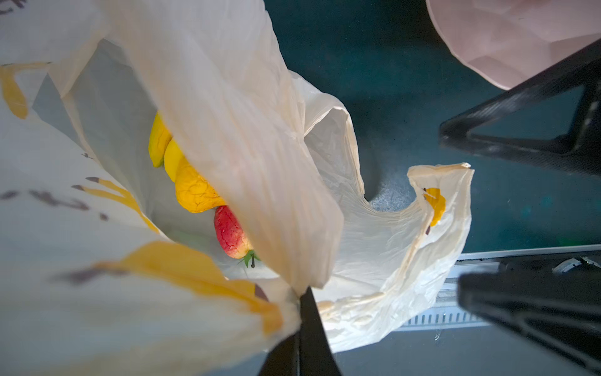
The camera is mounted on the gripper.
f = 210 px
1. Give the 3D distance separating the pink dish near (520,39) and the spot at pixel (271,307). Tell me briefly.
Somewhere around 34.3cm.
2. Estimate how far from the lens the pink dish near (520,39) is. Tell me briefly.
22.4cm, roughly.
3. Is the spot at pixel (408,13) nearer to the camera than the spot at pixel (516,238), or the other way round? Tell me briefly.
The spot at pixel (408,13) is the nearer one.
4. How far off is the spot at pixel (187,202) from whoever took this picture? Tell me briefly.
23.7cm, roughly.
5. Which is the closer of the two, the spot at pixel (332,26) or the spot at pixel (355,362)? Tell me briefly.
I'd say the spot at pixel (332,26).
